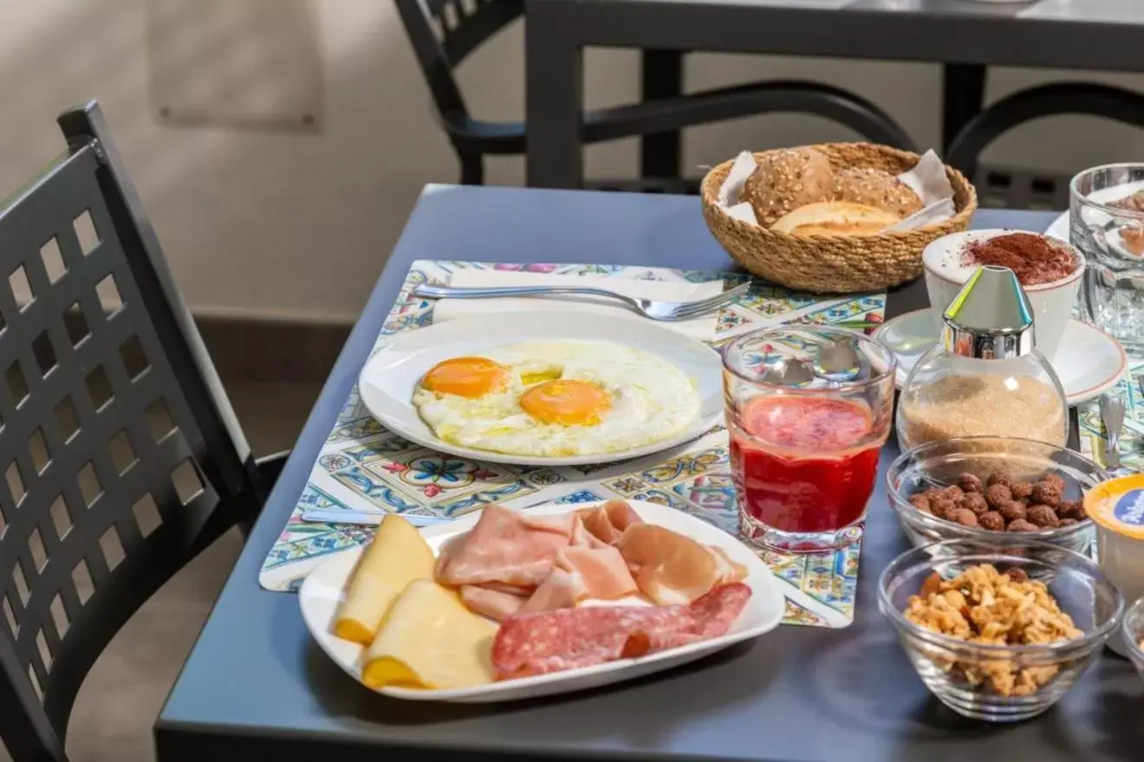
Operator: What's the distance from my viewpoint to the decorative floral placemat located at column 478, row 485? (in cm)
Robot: ~118.9 centimetres.
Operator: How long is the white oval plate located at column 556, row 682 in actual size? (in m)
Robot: ~0.218 metres.
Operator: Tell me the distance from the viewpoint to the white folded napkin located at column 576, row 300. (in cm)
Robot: ~140.0 centimetres.
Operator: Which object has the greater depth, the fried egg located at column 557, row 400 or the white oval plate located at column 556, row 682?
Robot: The fried egg.
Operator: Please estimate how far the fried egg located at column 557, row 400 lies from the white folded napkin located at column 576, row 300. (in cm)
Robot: ~18.0 centimetres.
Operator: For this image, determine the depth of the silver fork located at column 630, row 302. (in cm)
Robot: ~139.1 centimetres.
